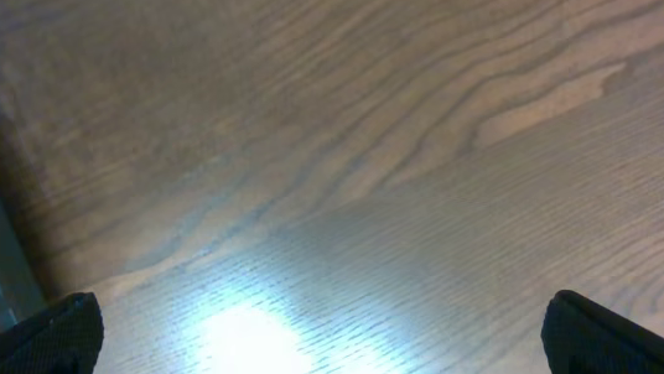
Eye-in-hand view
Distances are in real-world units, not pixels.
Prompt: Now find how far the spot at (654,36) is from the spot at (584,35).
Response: 5.3 cm.

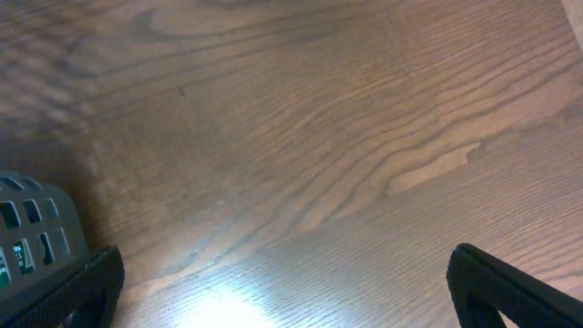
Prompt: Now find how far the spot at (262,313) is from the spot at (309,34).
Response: 31.3 cm.

